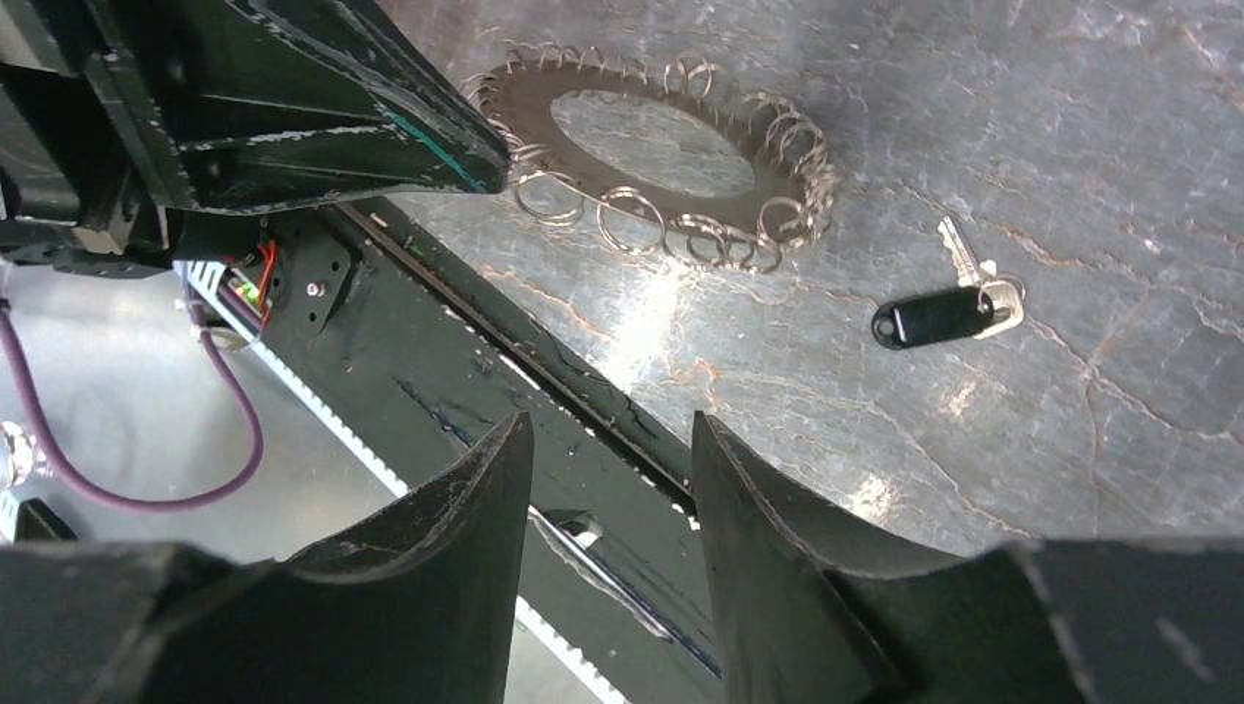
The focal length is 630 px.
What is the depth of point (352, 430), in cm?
41.9
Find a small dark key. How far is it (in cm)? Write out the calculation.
Location: (944, 316)
Edges: (927, 293), (937, 342)
Span in pixels = √((937 - 927)² + (342 - 293)²) = 50 px
True span ≈ 2.2 cm
Depth = focal length × true span / span in pixels = 630 × 2.2 / 50 = 27.7 cm
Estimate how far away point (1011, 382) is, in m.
0.266
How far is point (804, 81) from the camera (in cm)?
28.7
